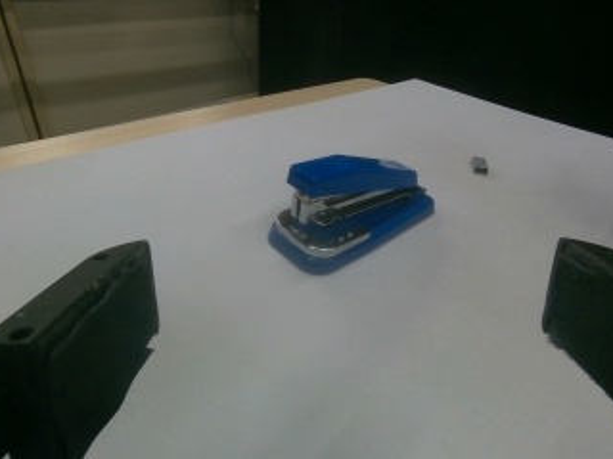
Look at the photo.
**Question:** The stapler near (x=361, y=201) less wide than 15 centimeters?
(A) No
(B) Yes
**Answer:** B

